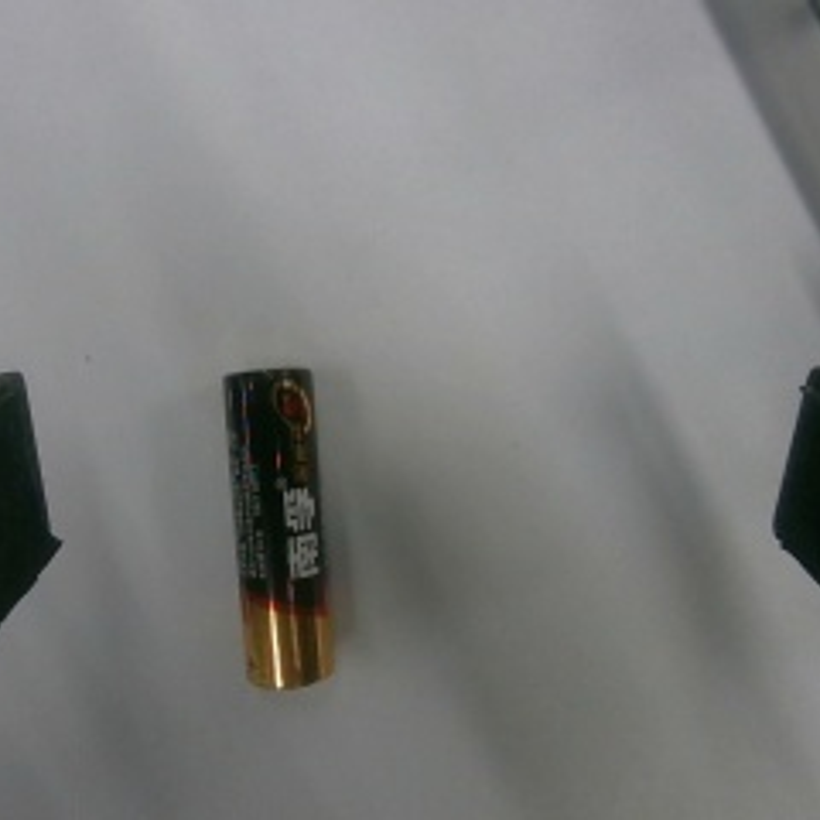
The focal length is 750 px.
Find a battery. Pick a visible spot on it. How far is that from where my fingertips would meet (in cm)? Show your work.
Where the fingertips would meet: pixel (412, 453), depth ~ 11.2 cm
Battery: pixel (285, 524), depth ~ 11.2 cm
Ahead = object depth - fingertip depth = 11.2 - 11.2 = 0.0 cm
Right of the fingertips ~ -1.9 cm
Down from the fingertips ~ 1.1 cm
Straight-line distance = sqrt(ahead**2 + right**2 + down**2) = sqrt(0.0**2 + (-1.9)**2 + 1.1**2) = 2.2 cm
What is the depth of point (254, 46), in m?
0.122
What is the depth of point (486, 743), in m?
0.124
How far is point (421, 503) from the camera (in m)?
0.124
